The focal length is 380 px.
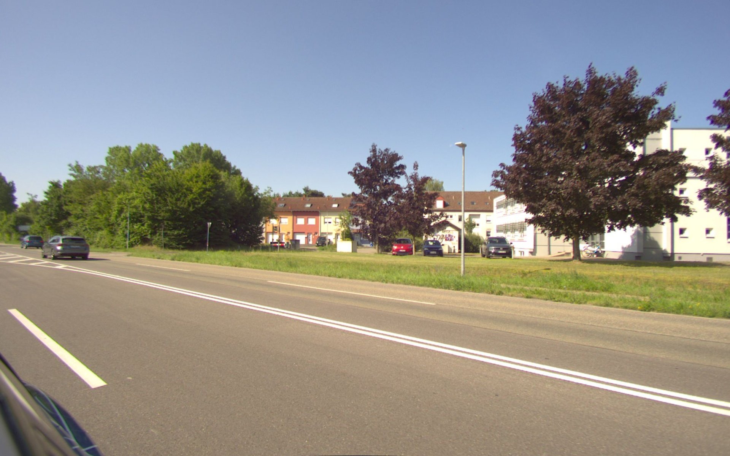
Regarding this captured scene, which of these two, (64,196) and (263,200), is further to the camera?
(64,196)

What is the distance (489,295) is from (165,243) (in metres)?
38.1

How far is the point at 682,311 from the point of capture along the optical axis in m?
8.23

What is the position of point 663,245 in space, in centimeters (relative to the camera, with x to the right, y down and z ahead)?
(2181, 132, 2717)

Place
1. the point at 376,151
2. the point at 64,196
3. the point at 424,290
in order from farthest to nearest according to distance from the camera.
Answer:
the point at 64,196
the point at 376,151
the point at 424,290

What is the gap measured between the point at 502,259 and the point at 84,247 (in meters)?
25.6

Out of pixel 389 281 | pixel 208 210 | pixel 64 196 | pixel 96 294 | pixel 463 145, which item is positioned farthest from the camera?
pixel 64 196

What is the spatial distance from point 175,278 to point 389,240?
24337 mm

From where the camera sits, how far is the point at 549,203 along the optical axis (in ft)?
68.2

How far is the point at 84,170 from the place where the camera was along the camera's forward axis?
60052 mm

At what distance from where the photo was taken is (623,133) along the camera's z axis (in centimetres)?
2128

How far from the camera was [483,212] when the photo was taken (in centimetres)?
7109

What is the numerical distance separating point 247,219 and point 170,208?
9.76m

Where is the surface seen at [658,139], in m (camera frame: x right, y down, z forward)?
(21.63, -6.16, 27.40)

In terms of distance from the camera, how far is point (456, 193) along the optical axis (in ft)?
252

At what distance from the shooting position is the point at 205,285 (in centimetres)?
1140

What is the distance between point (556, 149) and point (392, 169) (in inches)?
647

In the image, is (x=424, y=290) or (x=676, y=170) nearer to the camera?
(x=424, y=290)

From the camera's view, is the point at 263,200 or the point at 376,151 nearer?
the point at 376,151

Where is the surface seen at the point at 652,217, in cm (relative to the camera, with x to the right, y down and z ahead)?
(1451, -42, 1876)

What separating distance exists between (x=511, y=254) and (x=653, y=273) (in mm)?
10607

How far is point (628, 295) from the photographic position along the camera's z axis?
9659 millimetres

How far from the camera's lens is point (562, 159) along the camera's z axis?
19.5 metres
